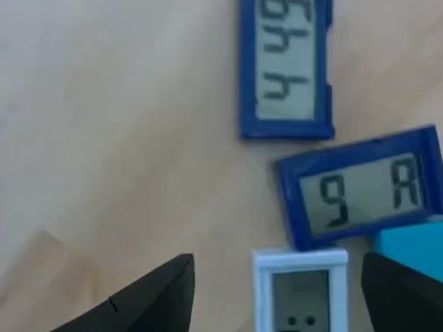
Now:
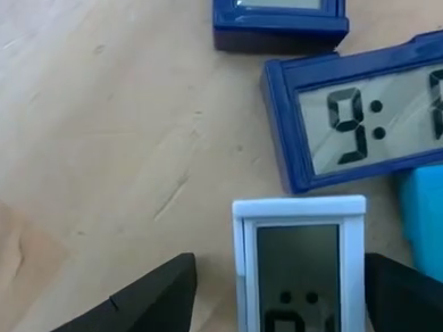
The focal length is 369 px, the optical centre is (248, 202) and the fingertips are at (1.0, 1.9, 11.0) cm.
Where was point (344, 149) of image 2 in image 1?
[332, 216]
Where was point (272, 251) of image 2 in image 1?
[282, 290]
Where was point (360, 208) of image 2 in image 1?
[344, 260]
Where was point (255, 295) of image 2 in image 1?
[270, 319]
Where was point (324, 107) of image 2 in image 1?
[318, 188]
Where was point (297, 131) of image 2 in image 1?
[299, 205]
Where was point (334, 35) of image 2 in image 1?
[324, 137]
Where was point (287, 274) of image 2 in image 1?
[293, 305]
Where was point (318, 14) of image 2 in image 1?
[313, 123]
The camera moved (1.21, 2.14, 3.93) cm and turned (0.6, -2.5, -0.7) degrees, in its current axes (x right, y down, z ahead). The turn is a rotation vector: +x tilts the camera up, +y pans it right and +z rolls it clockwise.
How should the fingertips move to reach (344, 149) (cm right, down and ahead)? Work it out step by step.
Match in image 1: (332, 216)
Lens distortion: small
Corrected for the turn = (332, 216) rotated by (-0.6, 2.5, 0.7) degrees = (349, 221)
Parallax in y = 221 - 149 = 72 px
Pixels from centre = 221 - 202 = 19 px
Depth = (focal length · move down - pixels from centre · move ahead) / parallax = (369 · 2.14 - 19 · 3.93) / 72 = (789.66 - 74.67) / 72 = 714.99 / 72 = 9.9 cm
Right of the camera = (x - centre x) · depth / focal length = (344 - 248) · 9.9 / 369 = 2.6 cm
Down from the camera = (y - centre y) · depth / focal length = (149 - 202) · 9.9 / 369 = -1.4 cm
Offset = (right, down, depth) - fingertips = (2.6, -1.4, 9.9) - (1.0, 1.9, 11.0) = (1.6, -3.3, -1.1) cm
If I closed now, would that point be between the fingertips? no
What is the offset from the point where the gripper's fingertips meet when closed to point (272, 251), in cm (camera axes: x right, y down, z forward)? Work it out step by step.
Match in image 1: (282, 290)
Lens distortion: small
Corrected for the turn = (282, 290) rotated by (-0.6, 2.5, 0.7) degrees = (297, 295)
Parallax in y = 295 - 251 = 44 px
Pixels from centre = 295 - 202 = 93 px
Depth = (focal length · move down - pixels from centre · move ahead) / parallax = (369 · 2.14 - 93 · 3.93) / 44 = (789.66 - 365.49) / 44 = 424.17 / 44 = 9.6 cm
Right of the camera = (x - centre x) · depth / focal length = (272 - 248) · 9.6 / 369 = 0.6 cm
Down from the camera = (y - centre y) · depth / focal length = (251 - 202) · 9.6 / 369 = 1.3 cm
Offset = (right, down, depth) - fingertips = (0.6, 1.3, 9.6) - (1.0, 1.9, 11.0) = (-0.4, -0.6, -1.4) cm
If I closed now, would that point be between the fingertips? maybe
